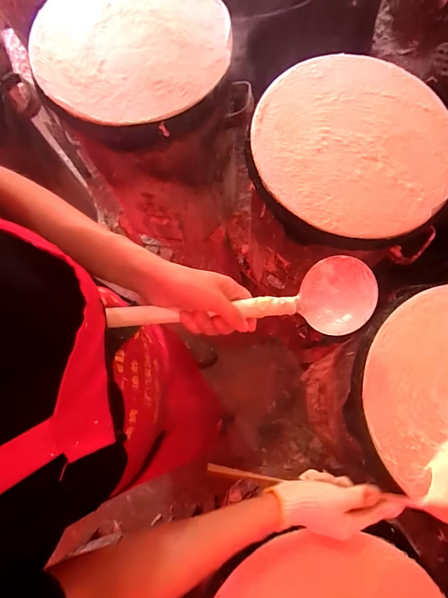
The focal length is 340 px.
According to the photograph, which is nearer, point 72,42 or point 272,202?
point 272,202

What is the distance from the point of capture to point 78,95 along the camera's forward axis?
668 mm

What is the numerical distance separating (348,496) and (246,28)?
1469 mm

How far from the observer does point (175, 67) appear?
667mm

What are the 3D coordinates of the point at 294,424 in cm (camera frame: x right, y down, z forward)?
(27.2, 47.7, 125.0)

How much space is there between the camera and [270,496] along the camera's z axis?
0.414 metres

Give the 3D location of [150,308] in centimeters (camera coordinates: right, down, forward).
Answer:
(-7.6, 1.2, 37.6)

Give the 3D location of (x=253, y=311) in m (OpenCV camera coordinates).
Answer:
(0.037, 0.016, 0.404)

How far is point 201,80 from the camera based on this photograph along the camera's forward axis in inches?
25.90

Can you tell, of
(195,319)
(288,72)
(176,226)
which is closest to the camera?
(195,319)

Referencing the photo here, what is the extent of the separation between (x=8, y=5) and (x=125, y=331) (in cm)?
97.5

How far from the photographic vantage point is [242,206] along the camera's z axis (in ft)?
4.748

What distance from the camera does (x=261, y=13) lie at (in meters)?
1.202

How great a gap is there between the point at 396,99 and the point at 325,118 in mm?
145

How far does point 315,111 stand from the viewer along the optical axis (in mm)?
631

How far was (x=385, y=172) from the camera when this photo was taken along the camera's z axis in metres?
0.589

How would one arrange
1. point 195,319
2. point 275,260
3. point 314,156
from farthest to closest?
point 275,260 > point 314,156 > point 195,319

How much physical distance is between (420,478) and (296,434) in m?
0.781

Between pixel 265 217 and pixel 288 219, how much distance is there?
99 millimetres

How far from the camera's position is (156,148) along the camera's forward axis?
2.267 feet

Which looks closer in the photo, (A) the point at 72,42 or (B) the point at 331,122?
(B) the point at 331,122

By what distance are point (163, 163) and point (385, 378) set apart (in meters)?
0.609

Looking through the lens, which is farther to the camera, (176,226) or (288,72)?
(176,226)
